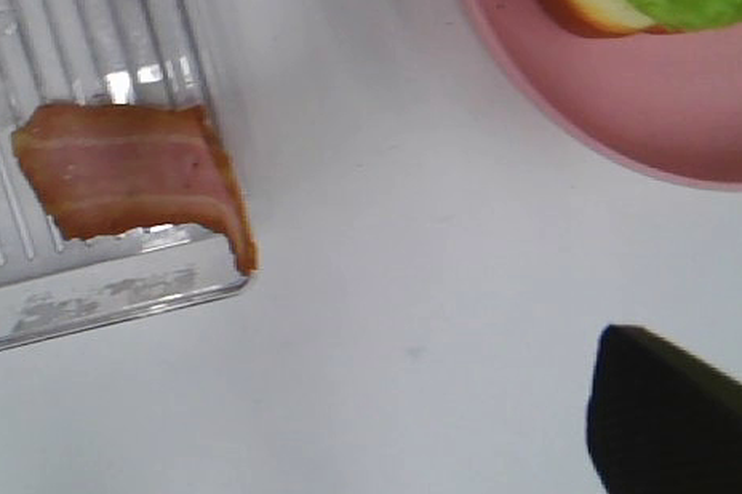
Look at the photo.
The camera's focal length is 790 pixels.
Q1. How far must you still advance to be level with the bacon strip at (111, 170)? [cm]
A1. Close to 16.4 cm.

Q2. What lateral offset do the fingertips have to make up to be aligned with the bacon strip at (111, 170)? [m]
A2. Roughly 0.056 m left for the bacon strip at (111, 170).

